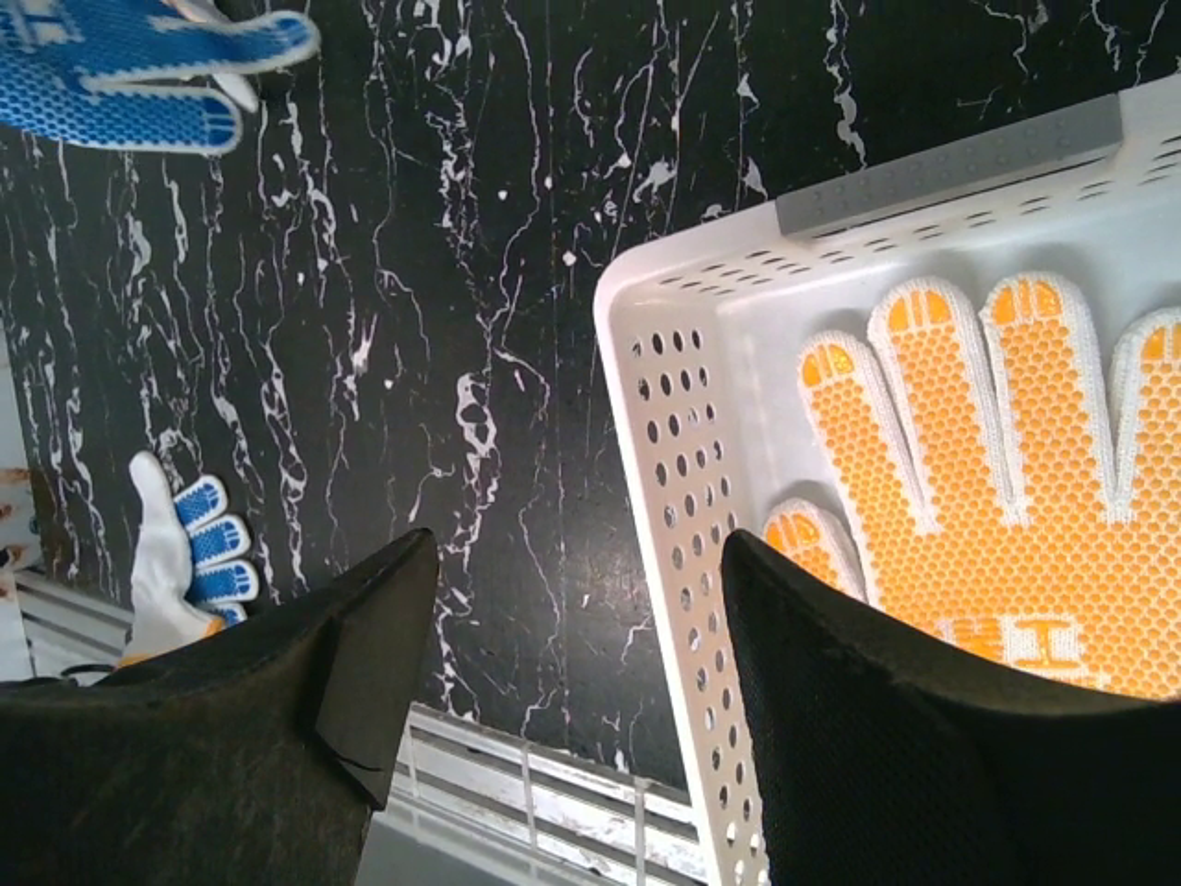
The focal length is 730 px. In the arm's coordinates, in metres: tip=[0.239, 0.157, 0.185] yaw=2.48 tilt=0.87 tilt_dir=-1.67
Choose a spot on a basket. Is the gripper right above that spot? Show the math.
Basket: pixel (707, 312)
Where the gripper would land: (807, 446)
Gap right in the image ≈ -0.040 m
Gap up in the image ≈ 0.053 m
Image right, in the arm's axes = (cos(yaw), sin(yaw)) = (cos(2.48), sin(2.48)) = (-0.789, 0.614)
Image up, in the arm's axes = (-sin(yaw), cos(yaw)) = (-0.614, -0.789)
Move = gap right × image right + gap up × image up = -0.040 × (-0.789, 0.614) + 0.053 × (-0.614, -0.789) = (-0.001, -0.066) m
Target = tip + move = (0.239, 0.157) + (-0.001, -0.066) = (0.238, 0.091) m
Length of the move = √((-0.001)² + (-0.066)²) = 0.066 m
Lined up (within 0.02 m)? 0.066 ≥ 0.02, so no
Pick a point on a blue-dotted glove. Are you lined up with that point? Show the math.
Blue-dotted glove: pixel (80, 59)
Where the gripper would land: (807, 446)
Gap right in the image ≈ -0.281 m
Gap up in the image ≈ 0.158 m
Image right, in the arm's axes = (cos(yaw), sin(yaw)) = (cos(2.48), sin(2.48)) = (-0.789, 0.614)
Image up, in the arm's axes = (-sin(yaw), cos(yaw)) = (-0.614, -0.789)
Move = gap right × image right + gap up × image up = -0.281 × (-0.789, 0.614) + 0.158 × (-0.614, -0.789) = (0.125, -0.297) m
Target = tip + move = (0.239, 0.157) + (0.125, -0.297) = (0.364, -0.140) m
Length of the move = √(0.125² + (-0.297)²) = 0.322 m
Lined up (within 0.02 m)? 0.322 ≥ 0.02, so no
